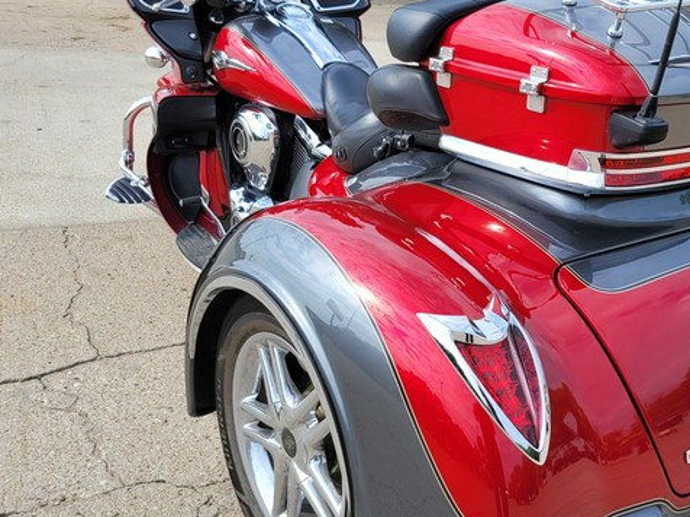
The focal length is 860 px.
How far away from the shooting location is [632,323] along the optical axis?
1800 millimetres

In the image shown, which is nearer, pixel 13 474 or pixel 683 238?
pixel 683 238

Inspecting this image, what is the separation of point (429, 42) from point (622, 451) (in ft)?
3.75

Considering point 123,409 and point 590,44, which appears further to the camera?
point 123,409

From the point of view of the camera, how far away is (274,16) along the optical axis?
348cm

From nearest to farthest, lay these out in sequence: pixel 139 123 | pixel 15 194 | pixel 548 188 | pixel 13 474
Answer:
pixel 548 188, pixel 13 474, pixel 15 194, pixel 139 123

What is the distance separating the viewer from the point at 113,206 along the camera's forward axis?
16.4 ft

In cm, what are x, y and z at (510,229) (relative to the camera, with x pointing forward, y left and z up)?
(200, -39, 7)

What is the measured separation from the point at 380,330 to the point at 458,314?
6.5 inches

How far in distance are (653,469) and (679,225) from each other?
2.07 ft

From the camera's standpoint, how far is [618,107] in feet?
6.11

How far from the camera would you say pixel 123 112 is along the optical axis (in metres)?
7.16

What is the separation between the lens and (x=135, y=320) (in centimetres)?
367

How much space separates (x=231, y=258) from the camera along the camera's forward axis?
2.21 metres

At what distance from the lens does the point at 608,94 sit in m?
1.84

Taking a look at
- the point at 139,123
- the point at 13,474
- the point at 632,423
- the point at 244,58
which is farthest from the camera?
the point at 139,123

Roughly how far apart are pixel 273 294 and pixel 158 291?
80.6 inches

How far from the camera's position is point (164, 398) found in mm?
3116

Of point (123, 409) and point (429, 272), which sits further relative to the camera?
point (123, 409)

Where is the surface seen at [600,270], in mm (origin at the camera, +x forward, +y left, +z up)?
(1891, -576, -27)

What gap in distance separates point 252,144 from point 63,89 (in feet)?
16.6

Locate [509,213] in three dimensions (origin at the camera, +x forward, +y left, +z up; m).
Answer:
(2.05, -0.40, 0.11)

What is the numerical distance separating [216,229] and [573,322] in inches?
95.9
